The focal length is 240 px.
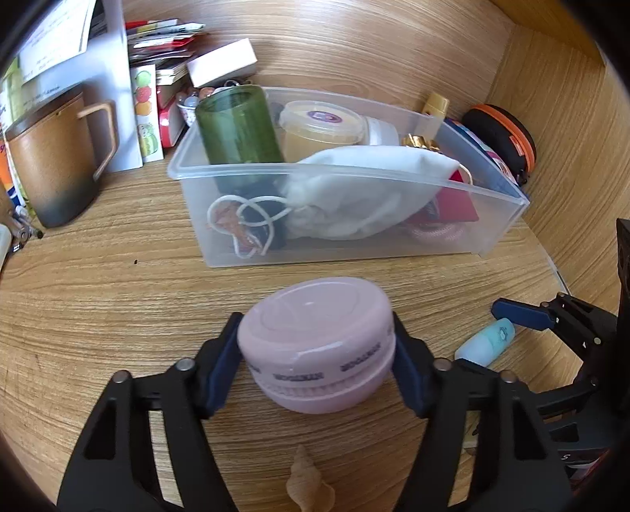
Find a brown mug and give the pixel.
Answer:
[51, 158]

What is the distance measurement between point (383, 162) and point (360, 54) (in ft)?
0.922

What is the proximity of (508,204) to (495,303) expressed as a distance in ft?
0.266

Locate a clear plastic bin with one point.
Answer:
[492,221]

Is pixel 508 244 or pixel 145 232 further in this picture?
pixel 508 244

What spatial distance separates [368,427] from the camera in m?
0.099

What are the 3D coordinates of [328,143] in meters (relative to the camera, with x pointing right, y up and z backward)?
(0.010, 0.079, -0.159)

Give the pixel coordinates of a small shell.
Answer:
[309, 483]

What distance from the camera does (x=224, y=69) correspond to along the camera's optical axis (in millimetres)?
184

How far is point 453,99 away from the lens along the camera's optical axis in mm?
324

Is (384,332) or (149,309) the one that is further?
(149,309)

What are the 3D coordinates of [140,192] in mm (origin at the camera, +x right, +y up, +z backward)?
(-159, 56, -173)

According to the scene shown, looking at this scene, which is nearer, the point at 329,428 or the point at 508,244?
the point at 329,428

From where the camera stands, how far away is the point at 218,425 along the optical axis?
0.286ft

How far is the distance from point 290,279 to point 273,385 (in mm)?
80

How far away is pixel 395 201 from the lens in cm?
12.6

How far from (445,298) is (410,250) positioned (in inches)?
1.84

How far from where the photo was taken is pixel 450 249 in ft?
0.612

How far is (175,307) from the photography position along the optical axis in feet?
0.397

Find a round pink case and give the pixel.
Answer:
[317,343]

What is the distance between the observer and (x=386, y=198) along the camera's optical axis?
0.405 feet
